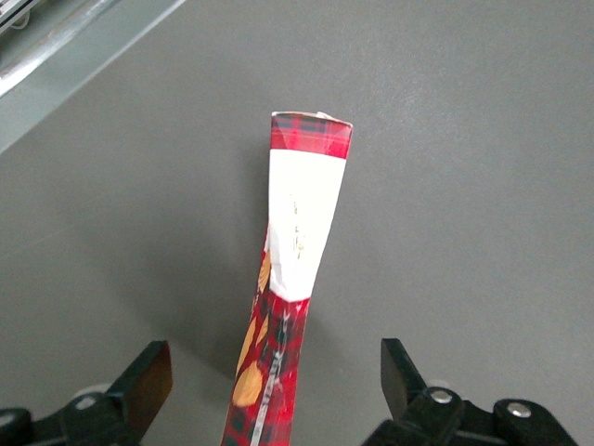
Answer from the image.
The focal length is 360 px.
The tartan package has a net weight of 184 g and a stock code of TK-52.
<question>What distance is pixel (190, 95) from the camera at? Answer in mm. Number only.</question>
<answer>273</answer>
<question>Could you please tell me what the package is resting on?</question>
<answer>A plain grey surface</answer>
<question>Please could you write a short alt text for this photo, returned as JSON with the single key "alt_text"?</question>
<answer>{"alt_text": "A narrow red tartan package with a white panel on a grey surface, with two black gripper fingers at the bottom corners."}</answer>
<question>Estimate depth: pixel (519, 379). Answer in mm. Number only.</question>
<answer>298</answer>
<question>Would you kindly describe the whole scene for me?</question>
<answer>A long, narrow package with a red tartan pattern, a white panel and golden-brown shapes printed on it lies on a smooth grey surface. Two dark gripper fingers with visible screws reach in from the bottom corners. A strip of metallic-looking edging crosses the upper left corner.</answer>
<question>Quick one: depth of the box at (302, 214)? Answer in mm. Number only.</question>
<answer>175</answer>
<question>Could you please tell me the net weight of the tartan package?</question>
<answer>The net weight of the tartan package is 184 g.</answer>
